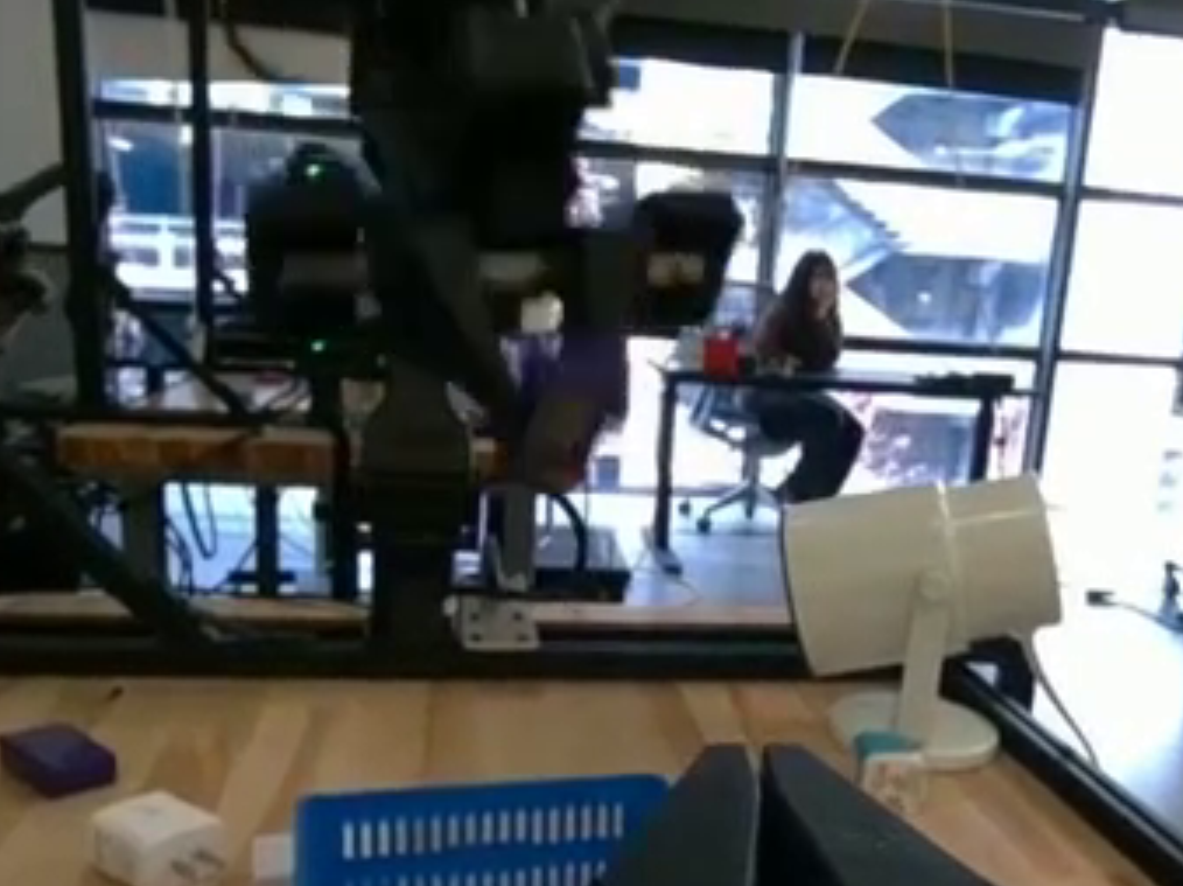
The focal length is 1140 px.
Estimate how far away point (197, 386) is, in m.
1.99
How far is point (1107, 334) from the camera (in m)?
4.45
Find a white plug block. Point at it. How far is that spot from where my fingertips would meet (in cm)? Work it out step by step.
Where the fingertips would meet: at (779, 803), depth ≈ 10.9 cm
White plug block: at (159, 835), depth ≈ 48.3 cm
Forward = object depth - fingertip depth = 48.3 - 10.9 = 37.4 cm
Right of the fingertips ≈ -22.8 cm
Down from the fingertips ≈ 7.8 cm
Distance = √(forward² + right² + down²) = √(37.4² + (-22.8)² + 7.8²) = 44.5 cm
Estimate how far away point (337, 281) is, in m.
0.41
